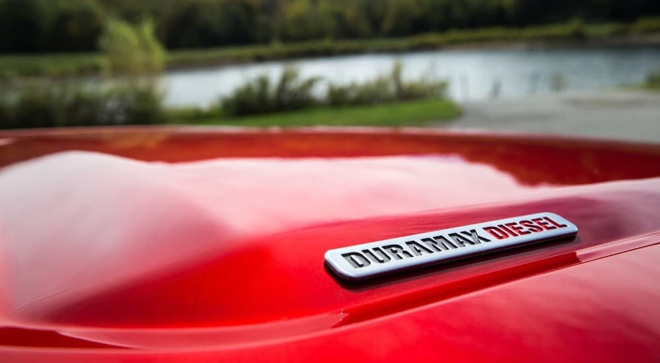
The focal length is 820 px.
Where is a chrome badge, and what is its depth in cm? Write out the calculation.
Position in the image: (446, 244)
Edge pixels: (329, 266), (573, 224)
Apparent size = √((573 − 329)² + (266 − 224)²) = 248 px
Actual size ≈ 15.5 cm
Depth = focal length × actual size / apparent size = 820 × 15.5 / 248 = 51.2 cm
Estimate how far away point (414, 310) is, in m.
0.508
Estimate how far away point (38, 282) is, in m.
0.516
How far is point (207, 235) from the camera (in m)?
0.519
